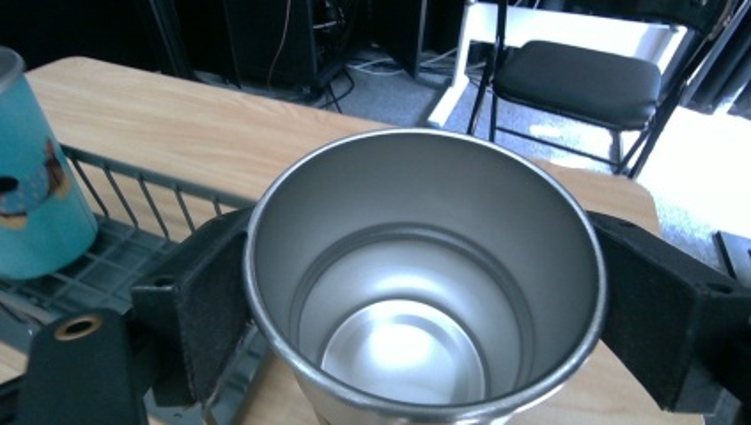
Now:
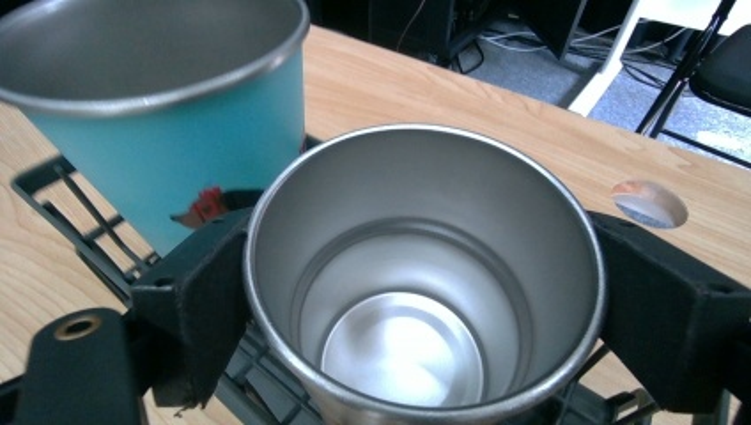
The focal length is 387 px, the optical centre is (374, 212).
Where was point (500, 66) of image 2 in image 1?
[369, 90]
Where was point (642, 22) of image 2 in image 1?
[474, 43]
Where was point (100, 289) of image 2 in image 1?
out of view
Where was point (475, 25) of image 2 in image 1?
[341, 56]
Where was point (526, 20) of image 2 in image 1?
[385, 48]
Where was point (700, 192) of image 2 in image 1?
hidden
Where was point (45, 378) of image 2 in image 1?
on the gripper
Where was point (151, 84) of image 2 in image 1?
out of view
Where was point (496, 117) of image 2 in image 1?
[291, 127]
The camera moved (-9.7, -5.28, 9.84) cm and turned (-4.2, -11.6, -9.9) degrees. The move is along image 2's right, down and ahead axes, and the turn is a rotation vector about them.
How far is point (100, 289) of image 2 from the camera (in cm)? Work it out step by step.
Same point in image 1: out of view, so can't triangulate
Depth by eye: about 23.4 cm
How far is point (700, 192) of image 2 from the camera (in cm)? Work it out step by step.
Same point in image 1: hidden, so can't triangulate
Depth by eye: about 28.6 cm
